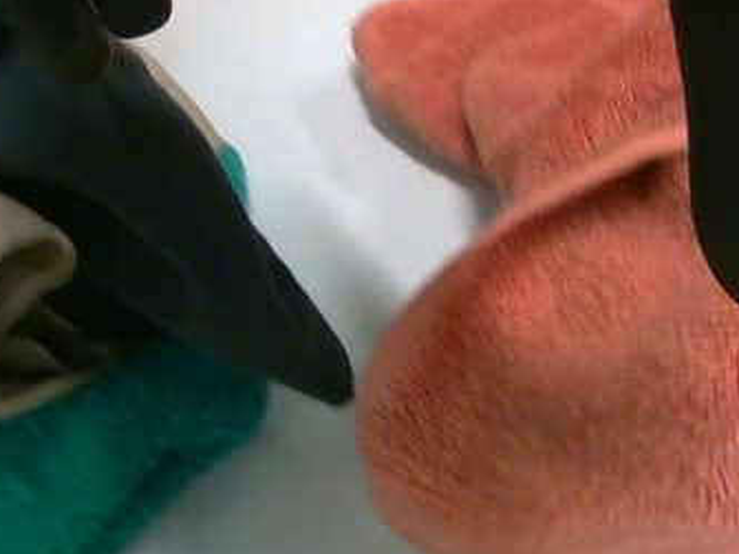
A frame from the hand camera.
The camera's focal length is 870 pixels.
What is the direct line distance between the spot at pixel 451,224 and the spot at pixel 343,541, in centimetres? No need to be exact.
11 cm
Between the spot at pixel 409,272 and the spot at pixel 56,488, what's the distance, in centimetres? No need to be exact.
12 cm
Which one's further back, the spot at pixel 409,272 or the spot at pixel 36,429?
the spot at pixel 409,272
distance from camera to the spot at pixel 451,224, in centimetres? No need to be exact.
28 cm
How far back is the spot at pixel 367,277 relative to the spot at pixel 1,197, as seen by the camera, in centimetres? No need to be exact.
10 cm
Tell me how far into the scene the spot at pixel 343,541 sits, measured from the camera. In centimetres, please. No need to be exact.
22 cm
